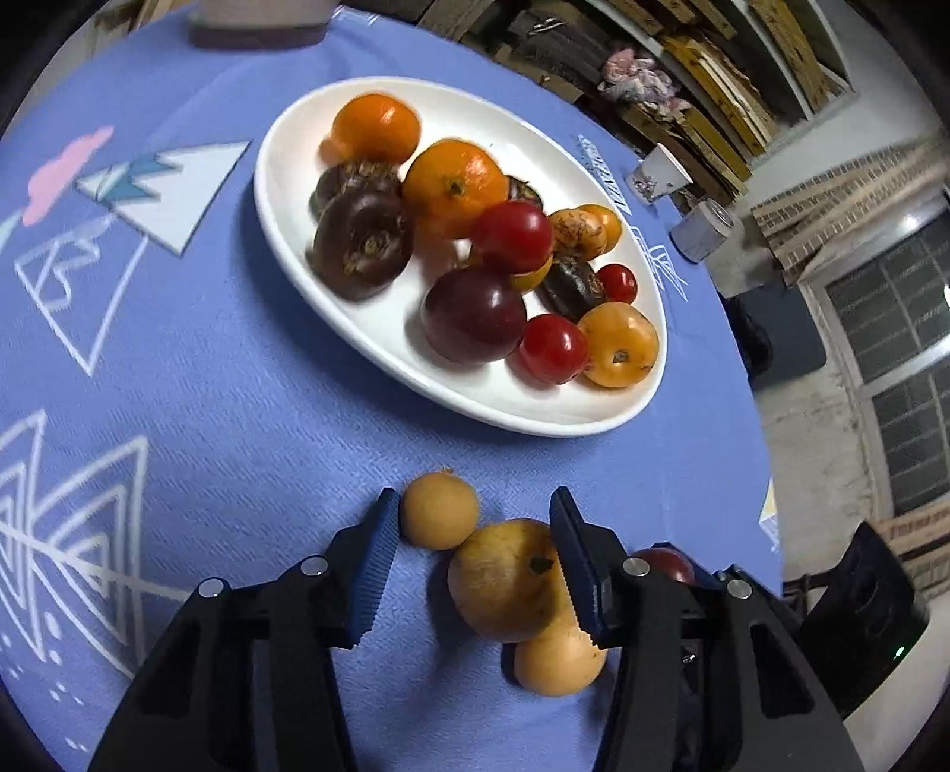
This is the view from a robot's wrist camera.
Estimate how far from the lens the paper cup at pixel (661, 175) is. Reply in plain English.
Looks like 0.384 m.

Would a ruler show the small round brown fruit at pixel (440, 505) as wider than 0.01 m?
yes

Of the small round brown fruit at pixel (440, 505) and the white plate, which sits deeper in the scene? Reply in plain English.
The white plate is the more distant one.

